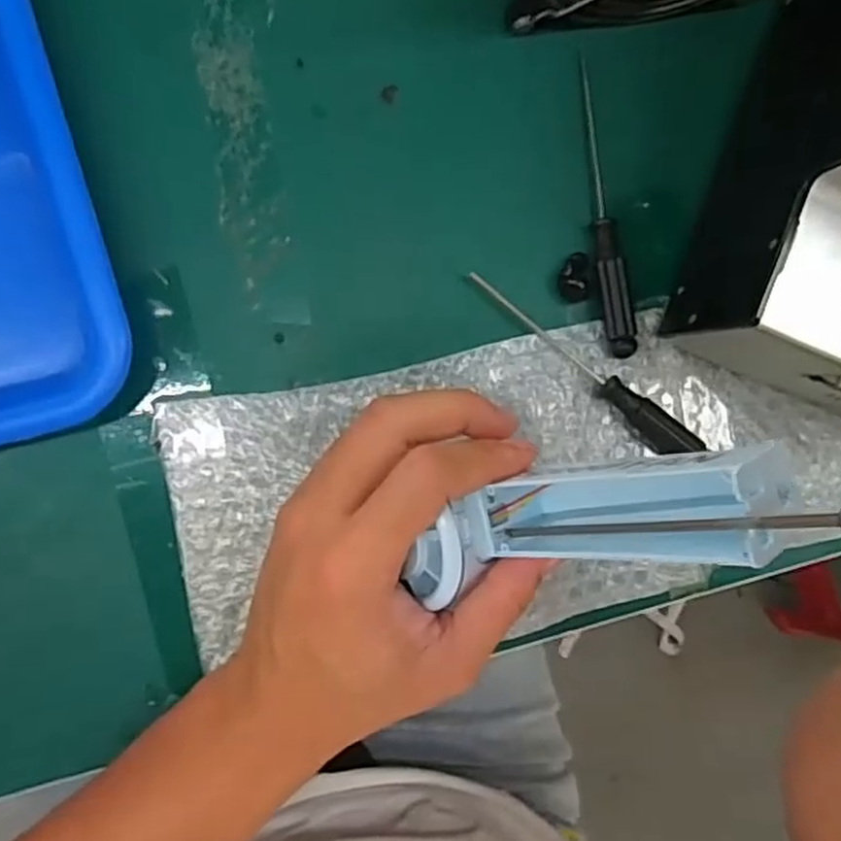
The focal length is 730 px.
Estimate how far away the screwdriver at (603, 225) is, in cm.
31.3
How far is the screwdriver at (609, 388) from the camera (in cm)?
31.3
